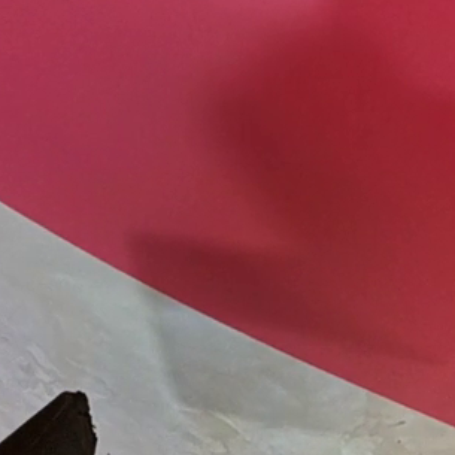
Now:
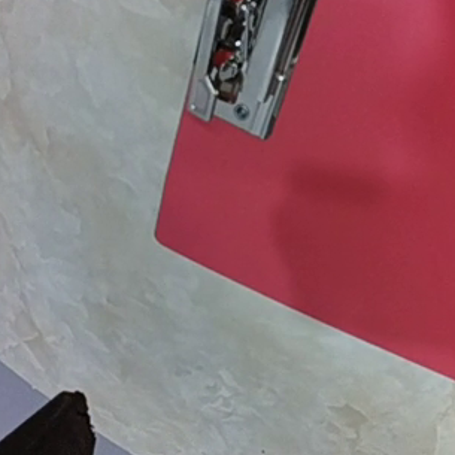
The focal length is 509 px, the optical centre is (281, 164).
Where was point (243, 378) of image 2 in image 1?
[60, 359]
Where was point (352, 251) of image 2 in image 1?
[185, 160]
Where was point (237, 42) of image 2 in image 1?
out of view
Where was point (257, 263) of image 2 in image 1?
[41, 180]
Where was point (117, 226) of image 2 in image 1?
out of view
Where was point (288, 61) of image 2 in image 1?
out of view
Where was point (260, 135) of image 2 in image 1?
out of view
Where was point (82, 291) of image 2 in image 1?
out of view
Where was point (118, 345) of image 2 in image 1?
out of view
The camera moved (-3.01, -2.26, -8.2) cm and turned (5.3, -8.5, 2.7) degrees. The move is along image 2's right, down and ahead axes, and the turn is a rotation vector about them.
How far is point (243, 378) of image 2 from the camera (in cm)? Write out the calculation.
In image 1: (60, 359)
Lens distortion: too large to triangulate
Depth ≈ 23.8 cm
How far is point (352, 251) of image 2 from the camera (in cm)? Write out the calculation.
In image 1: (185, 160)
Lens distortion: small
Corrected for the turn = (185, 160) rotated by (-5.3, 8.5, -2.7) degrees = (262, 210)
Disparity in x = 262 - 352 = -90 px
Pixels from centre = 262 - 281 = -19 px
Depth = (focal length × move right - pixels from centre × move ahead) / disparity = (509 × (-3.01) - (-19) × (-8.2)) / (-90) = (-1532.09 - 155.8) / (-90) = -1687.89 / (-90) = 18.8 cm
